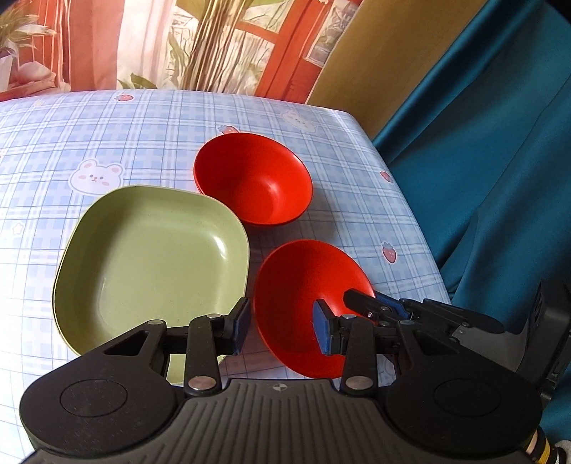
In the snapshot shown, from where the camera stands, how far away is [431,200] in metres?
0.370

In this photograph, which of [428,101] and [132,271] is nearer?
[132,271]

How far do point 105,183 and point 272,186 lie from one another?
0.591 feet

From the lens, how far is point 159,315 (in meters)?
0.188

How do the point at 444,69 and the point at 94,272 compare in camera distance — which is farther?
the point at 444,69

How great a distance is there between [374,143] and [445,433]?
699 millimetres

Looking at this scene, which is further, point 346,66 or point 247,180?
point 346,66

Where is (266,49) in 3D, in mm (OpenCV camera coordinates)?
(-21, -321, 370)

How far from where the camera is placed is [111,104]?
28.4 cm

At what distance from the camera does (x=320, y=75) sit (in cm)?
42.7

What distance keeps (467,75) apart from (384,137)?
0.277 metres

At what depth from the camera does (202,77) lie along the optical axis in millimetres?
411

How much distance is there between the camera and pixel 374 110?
55.5 cm

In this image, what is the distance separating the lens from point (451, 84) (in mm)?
415

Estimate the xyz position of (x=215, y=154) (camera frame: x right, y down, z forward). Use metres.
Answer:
(-0.061, -0.082, 0.246)

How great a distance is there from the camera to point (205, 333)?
3.34 inches

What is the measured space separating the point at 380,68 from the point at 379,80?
0.108 ft

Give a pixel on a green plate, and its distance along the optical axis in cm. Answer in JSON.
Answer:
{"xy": [150, 257], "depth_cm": 20.8}
